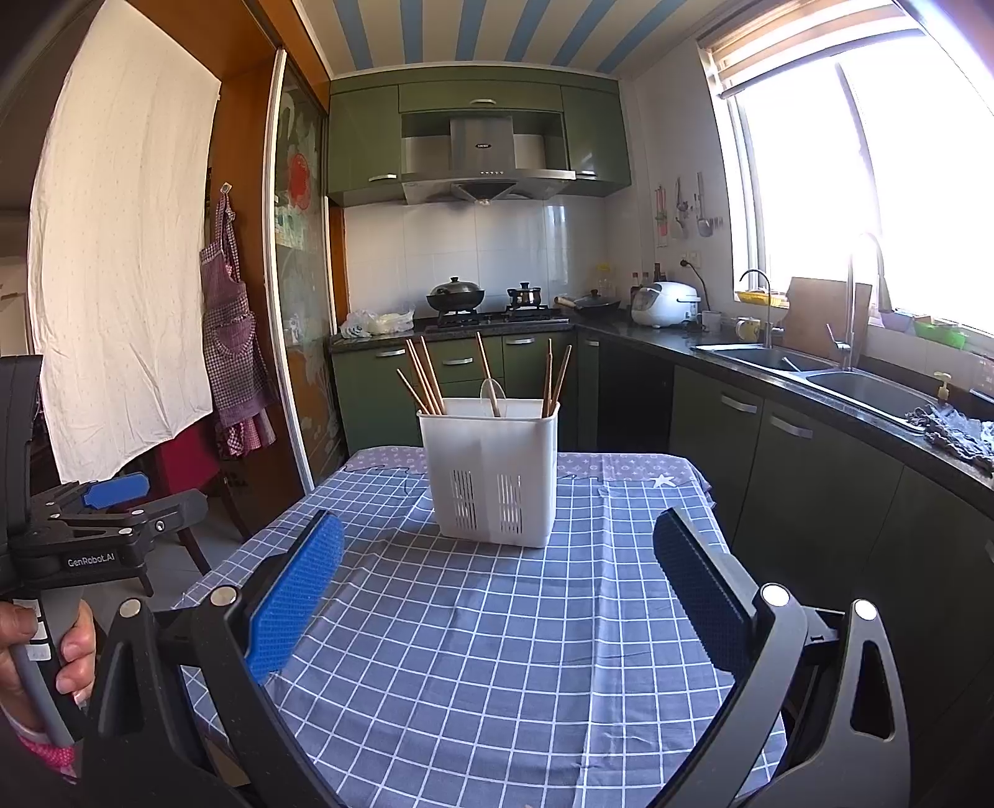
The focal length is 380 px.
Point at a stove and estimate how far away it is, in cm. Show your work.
Location: (474, 318)
Opposite edges: (436, 321), (562, 313)
Size in pixels = sqrt((562 - 436)^2 + (321 - 313)^2) = 126 px
True size: about 72.2 cm
Distance from the camera = focal length * true size / size in pixels = 380 * 72.2 / 126 = 217.7 cm
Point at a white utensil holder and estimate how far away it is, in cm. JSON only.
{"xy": [491, 470], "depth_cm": 38.8}
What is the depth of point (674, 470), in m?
0.55
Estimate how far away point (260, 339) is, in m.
1.20
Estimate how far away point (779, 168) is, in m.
1.00
